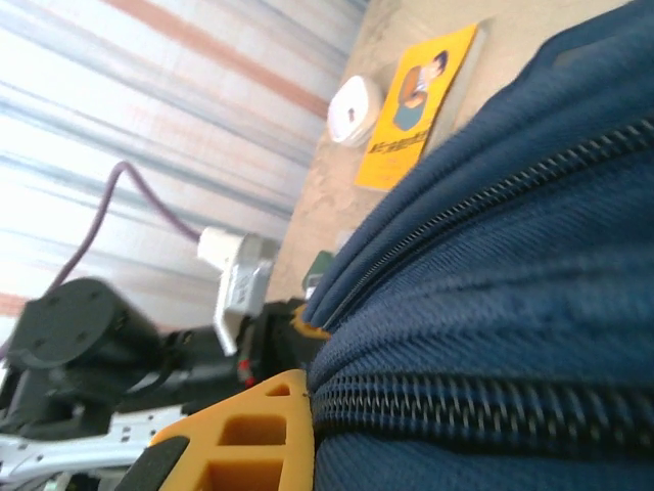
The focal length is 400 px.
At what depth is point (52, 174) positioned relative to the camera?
62.8 cm

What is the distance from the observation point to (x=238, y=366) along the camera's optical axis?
0.849ft

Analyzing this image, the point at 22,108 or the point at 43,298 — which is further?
the point at 22,108

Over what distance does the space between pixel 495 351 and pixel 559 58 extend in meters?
0.34

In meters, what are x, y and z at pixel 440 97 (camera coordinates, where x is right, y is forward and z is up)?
(0.138, 0.474, 0.172)

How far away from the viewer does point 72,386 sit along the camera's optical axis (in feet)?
0.78

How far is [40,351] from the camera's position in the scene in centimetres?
22.6

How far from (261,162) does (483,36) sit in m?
0.45

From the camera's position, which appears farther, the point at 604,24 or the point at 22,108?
the point at 22,108

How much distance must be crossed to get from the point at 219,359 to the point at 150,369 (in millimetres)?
45

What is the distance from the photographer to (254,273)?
0.25 meters

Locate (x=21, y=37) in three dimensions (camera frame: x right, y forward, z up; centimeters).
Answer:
(-43.5, 57.4, 29.5)

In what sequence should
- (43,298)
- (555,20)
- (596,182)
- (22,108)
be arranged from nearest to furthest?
(596,182)
(43,298)
(555,20)
(22,108)

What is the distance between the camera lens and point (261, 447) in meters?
0.06

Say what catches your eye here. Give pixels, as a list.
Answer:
- bag (491, 307)

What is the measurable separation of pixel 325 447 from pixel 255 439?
1.6 centimetres

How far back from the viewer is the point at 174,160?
0.71 m

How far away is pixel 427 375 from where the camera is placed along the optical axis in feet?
0.19
